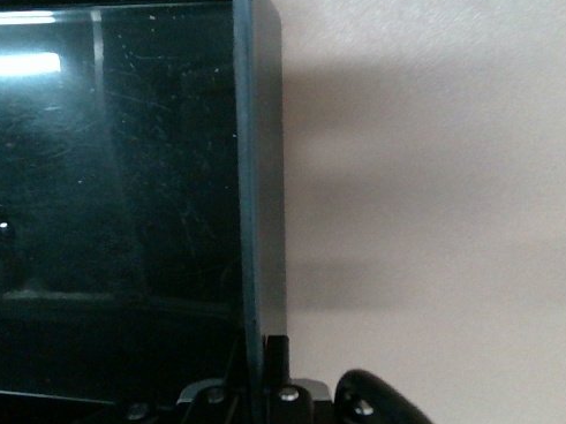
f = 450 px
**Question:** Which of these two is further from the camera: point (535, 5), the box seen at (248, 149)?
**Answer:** Point (535, 5).

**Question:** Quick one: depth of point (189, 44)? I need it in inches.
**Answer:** Around 8 in.

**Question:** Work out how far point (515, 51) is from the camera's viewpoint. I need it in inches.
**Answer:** Around 7 in.

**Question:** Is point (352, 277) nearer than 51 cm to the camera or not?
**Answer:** Yes.

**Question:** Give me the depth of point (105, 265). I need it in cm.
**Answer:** Around 24 cm.

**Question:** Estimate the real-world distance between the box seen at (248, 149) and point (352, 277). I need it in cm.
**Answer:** Around 13 cm.

